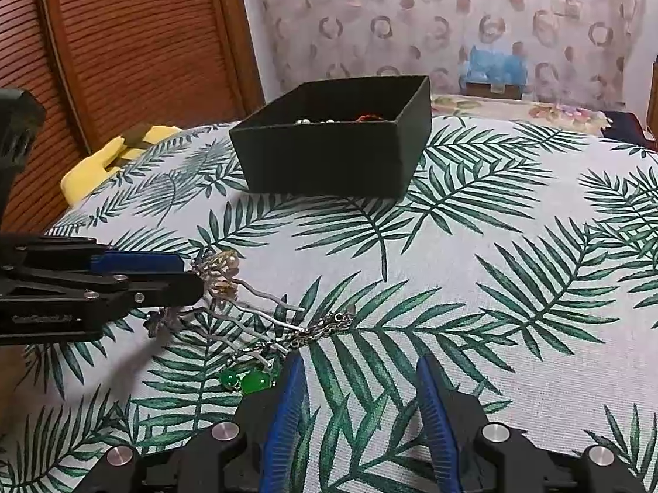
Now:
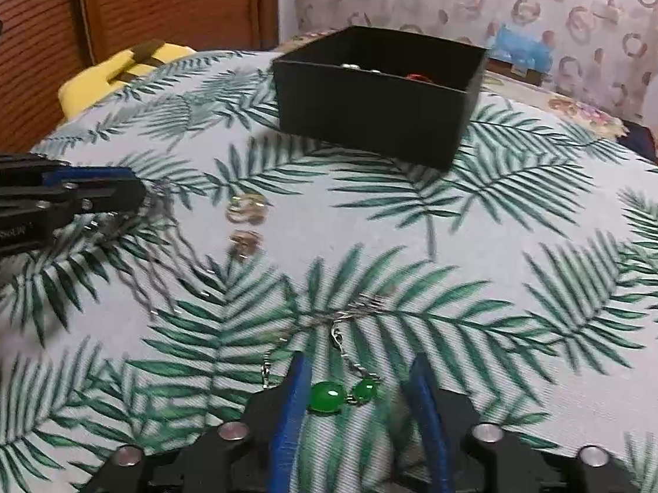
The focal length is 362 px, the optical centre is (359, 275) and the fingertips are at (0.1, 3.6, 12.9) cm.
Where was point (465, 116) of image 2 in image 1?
[411, 143]
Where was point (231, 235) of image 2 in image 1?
[212, 287]
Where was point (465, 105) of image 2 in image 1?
[400, 133]
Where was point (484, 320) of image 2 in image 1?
[436, 324]
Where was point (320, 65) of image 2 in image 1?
[273, 127]
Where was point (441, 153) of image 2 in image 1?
[390, 182]
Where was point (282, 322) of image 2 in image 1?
[255, 353]
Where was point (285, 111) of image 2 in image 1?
[249, 174]
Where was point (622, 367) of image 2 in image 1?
[592, 344]
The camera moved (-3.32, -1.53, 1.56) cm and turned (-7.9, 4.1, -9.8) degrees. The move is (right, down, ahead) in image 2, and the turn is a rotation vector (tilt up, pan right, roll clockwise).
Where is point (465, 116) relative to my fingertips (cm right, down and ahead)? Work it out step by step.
In image 1: (411, 143)
Lens distortion: too large to triangulate
Estimated depth ≈ 19.2 cm
Right of the camera ≈ 6.2 cm
Down from the camera ≈ -9.4 cm
Offset = (right, down, depth) - fingertips = (6.2, -9.4, 19.2) - (0.1, 3.6, 12.9) = (6.1, -13.0, 6.3) cm
Would closing now pinch that exact spot? no
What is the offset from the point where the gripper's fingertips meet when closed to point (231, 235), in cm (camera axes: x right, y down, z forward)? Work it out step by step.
In image 1: (212, 287)
Lens distortion: too large to triangulate
Estimated depth ≈ 17.6 cm
Right of the camera ≈ -6.6 cm
Down from the camera ≈ -2.0 cm
Offset = (right, down, depth) - fingertips = (-6.6, -2.0, 17.6) - (0.1, 3.6, 12.9) = (-6.7, -5.6, 4.7) cm
Would closing now pinch that exact spot? no
